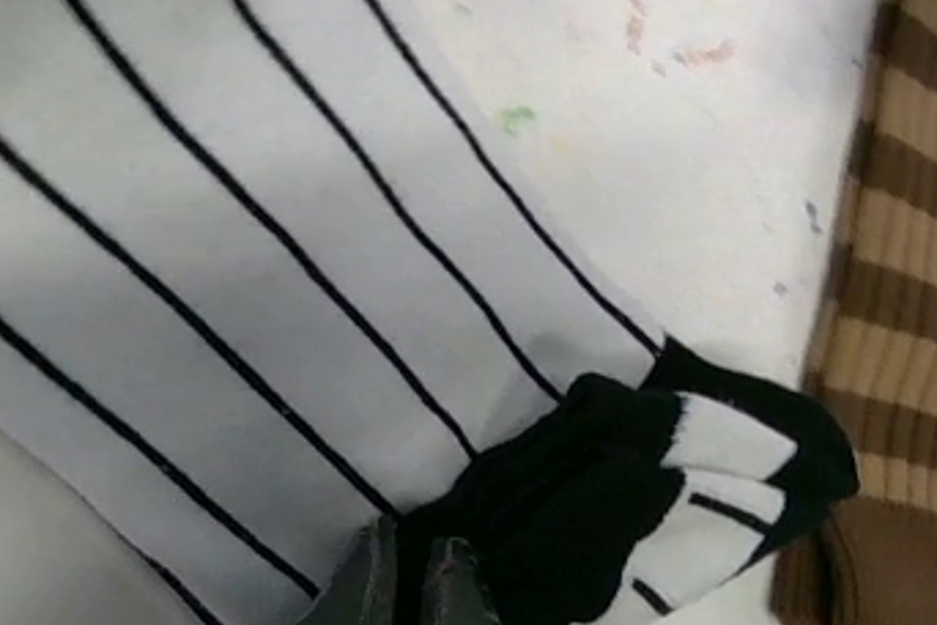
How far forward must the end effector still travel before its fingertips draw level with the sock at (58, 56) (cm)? approx. 3.6 centimeters
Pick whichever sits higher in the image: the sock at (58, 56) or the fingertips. the sock at (58, 56)
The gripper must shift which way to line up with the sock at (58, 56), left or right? left
